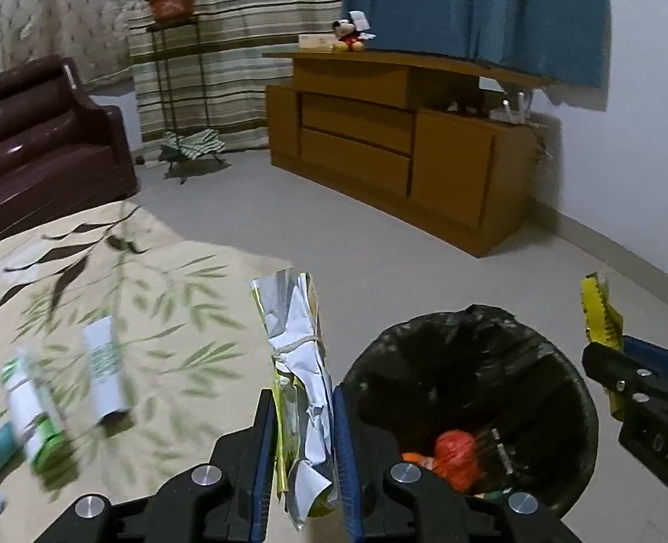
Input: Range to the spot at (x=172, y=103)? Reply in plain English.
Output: Roughly 2.09 m.
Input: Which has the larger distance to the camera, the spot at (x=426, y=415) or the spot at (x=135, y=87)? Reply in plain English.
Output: Looks like the spot at (x=135, y=87).
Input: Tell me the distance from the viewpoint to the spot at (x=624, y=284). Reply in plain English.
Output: About 1.30 m from the camera.
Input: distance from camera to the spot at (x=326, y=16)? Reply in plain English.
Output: Around 2.00 m.
